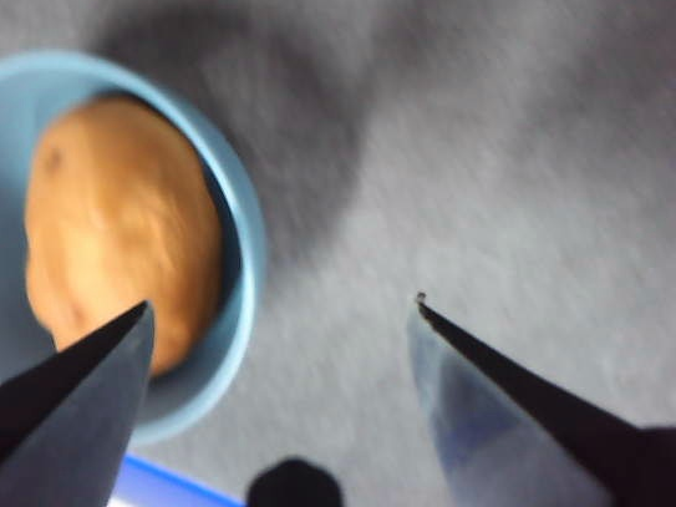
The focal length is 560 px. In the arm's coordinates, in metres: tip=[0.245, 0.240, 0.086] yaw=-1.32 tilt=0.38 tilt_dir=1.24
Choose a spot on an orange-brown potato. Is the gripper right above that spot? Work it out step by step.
Orange-brown potato: at (123, 232)
Where the gripper would land: (352, 245)
Gap right in the image ≈ -0.057 m
Gap up in the image ≈ 0.011 m
Image right, in the arm's axes = (cos(yaw), sin(yaw)) = (cos(-1.32), sin(-1.32)) = (0.248, -0.969)
Image up, in the arm's axes = (-sin(yaw), cos(yaw)) = (0.969, 0.248)
Move = gap right × image right + gap up × image up = -0.057 × (0.248, -0.969) + 0.011 × (0.969, 0.248) = (-0.003, 0.058) m
New position = tip + move = (0.245, 0.240) + (-0.003, 0.058) = (0.242, 0.298) m
Distance to move = √((-0.003)² + 0.058²) = 0.058 m
Lined up (within 0.02 m)? 0.058 ≥ 0.02, so no
